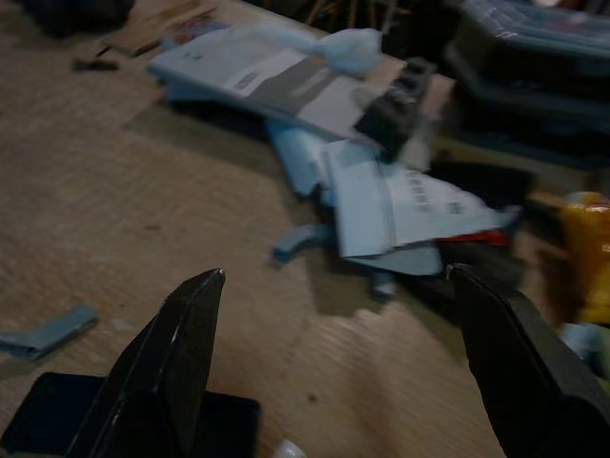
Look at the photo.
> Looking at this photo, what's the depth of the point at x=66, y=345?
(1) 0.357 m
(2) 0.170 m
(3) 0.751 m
2
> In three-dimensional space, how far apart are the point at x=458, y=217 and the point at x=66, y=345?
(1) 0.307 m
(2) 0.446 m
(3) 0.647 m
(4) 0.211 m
4
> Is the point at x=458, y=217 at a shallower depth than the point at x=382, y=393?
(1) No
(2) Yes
1
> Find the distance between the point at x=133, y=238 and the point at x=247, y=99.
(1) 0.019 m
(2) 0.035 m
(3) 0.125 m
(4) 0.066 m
3
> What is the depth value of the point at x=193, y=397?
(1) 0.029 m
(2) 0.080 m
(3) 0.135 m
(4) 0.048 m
2
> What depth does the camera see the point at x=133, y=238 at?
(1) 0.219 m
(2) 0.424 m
1
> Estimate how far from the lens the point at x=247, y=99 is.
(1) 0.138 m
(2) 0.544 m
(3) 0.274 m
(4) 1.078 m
3
